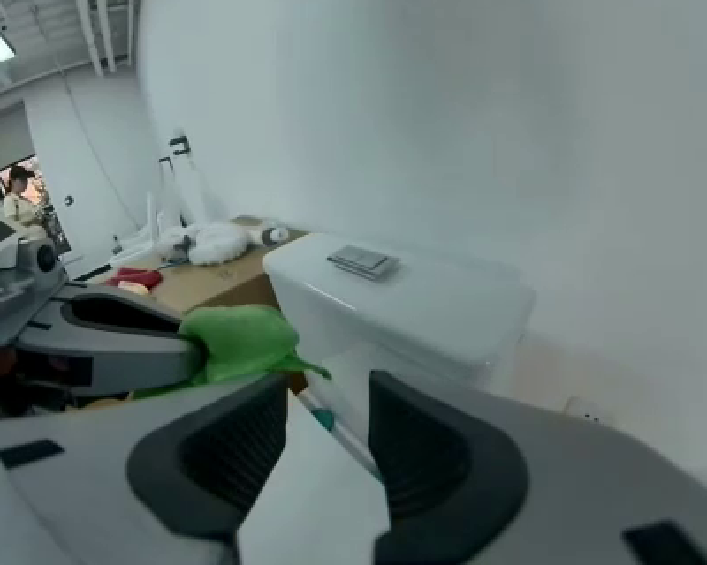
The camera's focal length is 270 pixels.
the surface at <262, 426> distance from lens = 9cm
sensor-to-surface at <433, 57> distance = 26cm
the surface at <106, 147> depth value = 227cm
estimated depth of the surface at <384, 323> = 25cm
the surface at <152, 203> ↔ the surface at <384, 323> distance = 247cm
